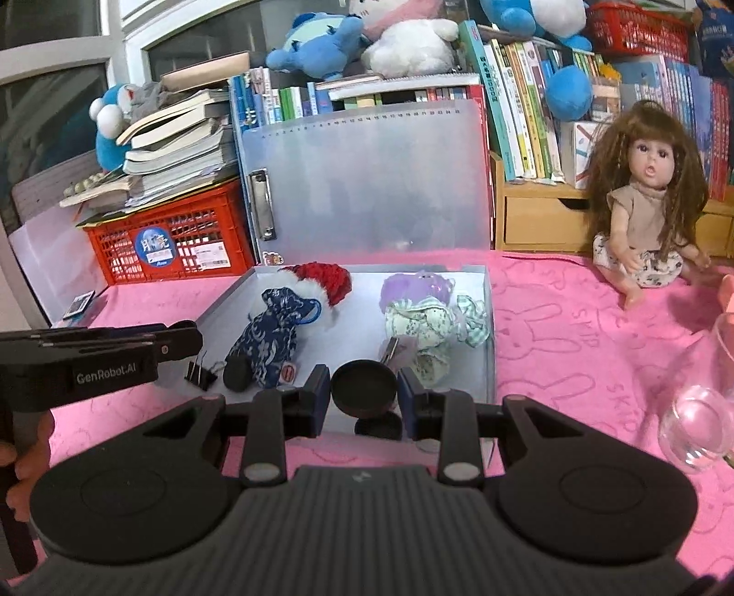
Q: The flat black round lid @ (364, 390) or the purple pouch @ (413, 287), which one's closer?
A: The flat black round lid sits closer.
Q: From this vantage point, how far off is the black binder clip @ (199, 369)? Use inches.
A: Close to 11.7 in.
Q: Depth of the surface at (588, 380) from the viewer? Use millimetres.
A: Estimated at 239 mm.
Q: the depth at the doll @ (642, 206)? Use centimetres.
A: Somewhere near 30.5 cm.
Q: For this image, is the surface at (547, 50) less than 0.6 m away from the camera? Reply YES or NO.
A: YES
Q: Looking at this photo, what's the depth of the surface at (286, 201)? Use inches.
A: Somewhere near 17.7 in.
